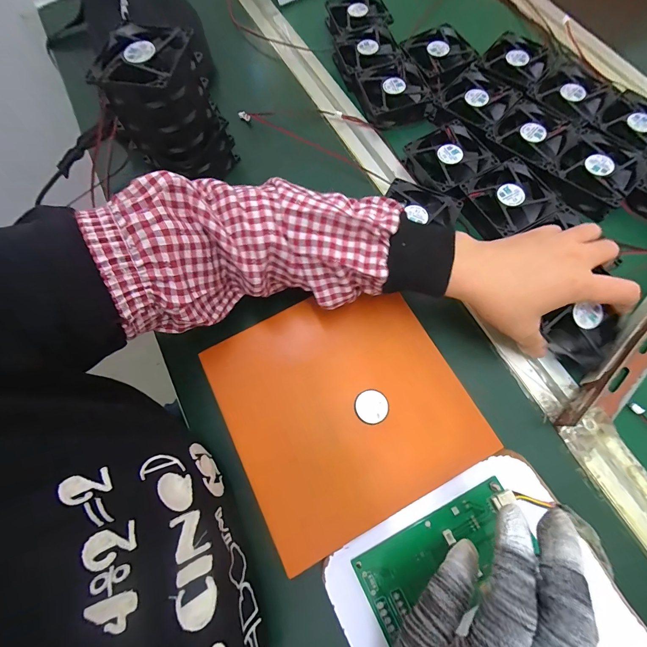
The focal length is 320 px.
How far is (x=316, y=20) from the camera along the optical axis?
542 millimetres

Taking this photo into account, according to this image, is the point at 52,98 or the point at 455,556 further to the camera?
the point at 52,98

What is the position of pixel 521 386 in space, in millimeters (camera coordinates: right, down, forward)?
(188, 60, 307)

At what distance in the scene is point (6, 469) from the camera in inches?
6.44

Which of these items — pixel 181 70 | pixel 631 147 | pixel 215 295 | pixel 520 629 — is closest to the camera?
pixel 520 629

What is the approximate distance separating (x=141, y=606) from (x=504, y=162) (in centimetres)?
49.0

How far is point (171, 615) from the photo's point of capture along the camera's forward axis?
0.185m

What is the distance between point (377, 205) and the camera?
25.7cm

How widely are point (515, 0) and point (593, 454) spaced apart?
0.621m

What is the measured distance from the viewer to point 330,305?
276 mm

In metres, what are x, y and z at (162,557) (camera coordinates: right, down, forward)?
(-0.094, 0.136, 0.189)

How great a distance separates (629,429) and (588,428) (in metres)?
0.228

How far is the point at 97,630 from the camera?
0.163 meters

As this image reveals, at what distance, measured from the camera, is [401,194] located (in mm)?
357

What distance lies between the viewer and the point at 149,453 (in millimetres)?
219

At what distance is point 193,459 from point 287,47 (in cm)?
54.4

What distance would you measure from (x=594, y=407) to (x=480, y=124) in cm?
33.4

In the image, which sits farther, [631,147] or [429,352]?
[631,147]

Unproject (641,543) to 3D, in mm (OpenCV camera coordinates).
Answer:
(256, 177, 260)

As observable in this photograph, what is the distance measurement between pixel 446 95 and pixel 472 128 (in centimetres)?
6.0

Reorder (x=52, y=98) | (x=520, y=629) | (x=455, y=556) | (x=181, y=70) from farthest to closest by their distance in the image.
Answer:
1. (x=52, y=98)
2. (x=181, y=70)
3. (x=455, y=556)
4. (x=520, y=629)

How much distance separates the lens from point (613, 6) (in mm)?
555

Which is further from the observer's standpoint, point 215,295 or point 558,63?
point 558,63
